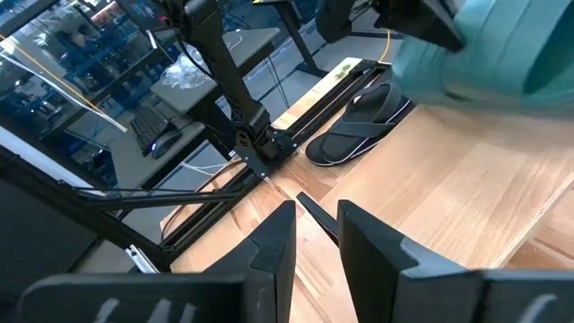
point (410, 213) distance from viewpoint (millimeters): 317
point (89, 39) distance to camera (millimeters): 3008
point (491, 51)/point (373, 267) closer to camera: point (373, 267)
